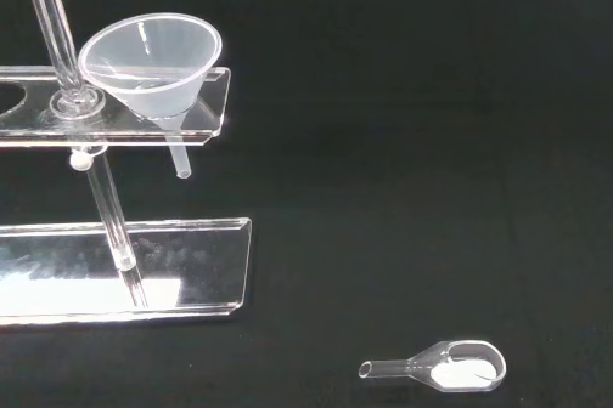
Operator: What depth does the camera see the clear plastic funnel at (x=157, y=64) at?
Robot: roughly 20.3 inches
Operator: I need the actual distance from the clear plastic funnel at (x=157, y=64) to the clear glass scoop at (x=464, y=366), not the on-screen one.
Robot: roughly 12.2 inches
